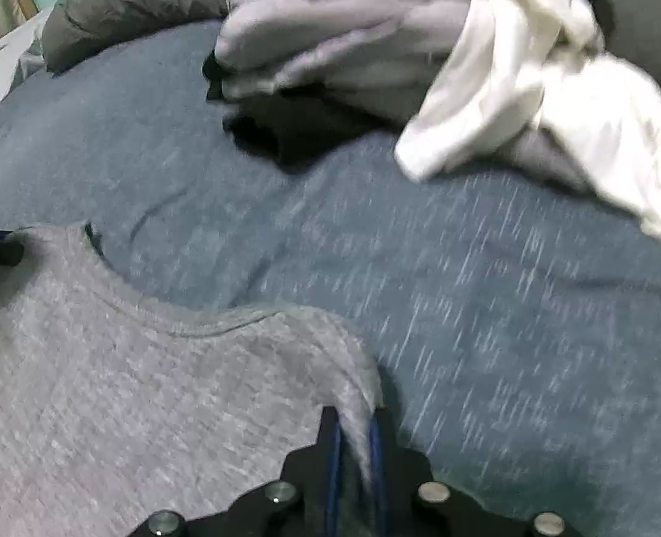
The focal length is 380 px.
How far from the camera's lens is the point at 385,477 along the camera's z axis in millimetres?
81

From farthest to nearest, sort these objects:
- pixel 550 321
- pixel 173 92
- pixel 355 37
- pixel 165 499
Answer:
1. pixel 173 92
2. pixel 355 37
3. pixel 550 321
4. pixel 165 499

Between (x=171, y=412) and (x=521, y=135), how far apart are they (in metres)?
0.246

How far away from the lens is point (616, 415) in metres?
0.120

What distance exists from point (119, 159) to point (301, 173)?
18.4 cm

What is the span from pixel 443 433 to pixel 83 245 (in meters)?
0.238

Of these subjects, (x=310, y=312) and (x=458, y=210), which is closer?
(x=310, y=312)

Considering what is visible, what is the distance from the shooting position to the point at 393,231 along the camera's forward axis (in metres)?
0.198

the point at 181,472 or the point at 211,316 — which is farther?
the point at 211,316

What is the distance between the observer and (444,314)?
0.163m

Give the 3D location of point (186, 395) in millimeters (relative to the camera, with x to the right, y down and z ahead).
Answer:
(-62, 52, 144)

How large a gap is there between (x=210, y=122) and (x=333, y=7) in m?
0.153

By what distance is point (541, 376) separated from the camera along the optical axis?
0.138m

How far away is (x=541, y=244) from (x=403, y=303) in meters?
0.090

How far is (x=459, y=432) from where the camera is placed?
12.9 centimetres

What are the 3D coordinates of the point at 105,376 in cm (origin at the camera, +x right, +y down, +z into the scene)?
(-11.1, 4.8, 15.4)

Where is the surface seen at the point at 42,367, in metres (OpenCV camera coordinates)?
(-0.164, 0.048, 0.160)

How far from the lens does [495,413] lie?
131 millimetres

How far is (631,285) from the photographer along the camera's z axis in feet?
0.531

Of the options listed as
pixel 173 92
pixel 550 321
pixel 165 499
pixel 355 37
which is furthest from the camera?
pixel 173 92

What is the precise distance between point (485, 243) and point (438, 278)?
38 mm

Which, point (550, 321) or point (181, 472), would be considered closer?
point (181, 472)

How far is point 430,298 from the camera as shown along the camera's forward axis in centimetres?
16.9
